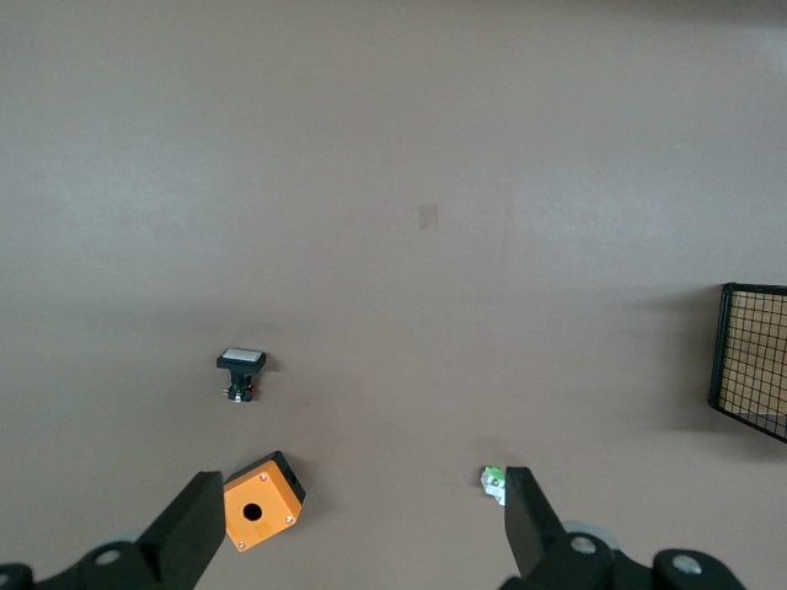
end effector tip to the orange box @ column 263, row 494 distance ... 16.9 inches.
